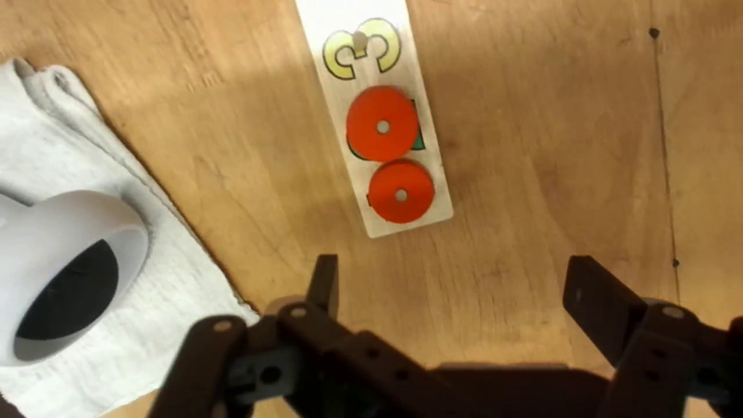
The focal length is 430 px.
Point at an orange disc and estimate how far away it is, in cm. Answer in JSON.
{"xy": [383, 116], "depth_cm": 21.2}
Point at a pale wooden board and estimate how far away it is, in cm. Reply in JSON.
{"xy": [331, 16], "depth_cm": 22.4}
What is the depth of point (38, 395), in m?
0.297
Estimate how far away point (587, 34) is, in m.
0.231
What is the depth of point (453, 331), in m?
0.293
